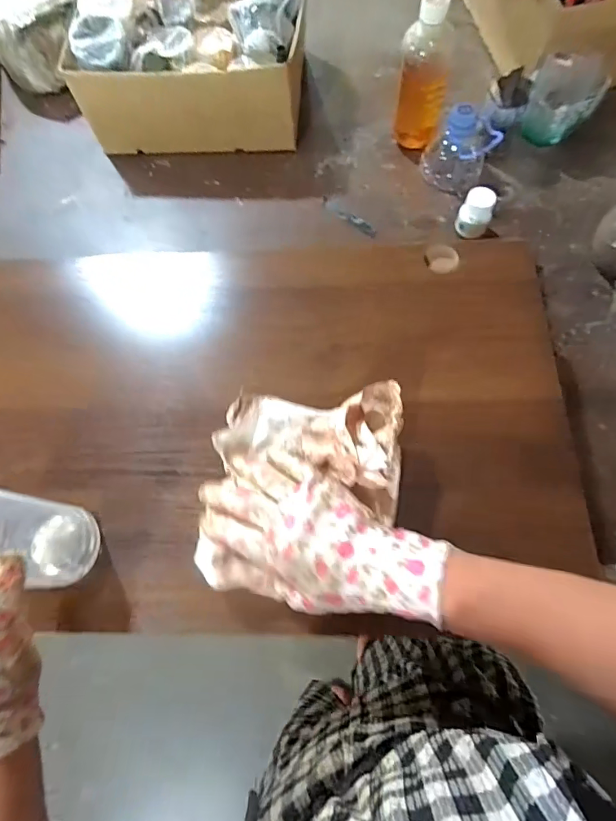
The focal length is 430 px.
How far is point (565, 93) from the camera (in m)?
0.55
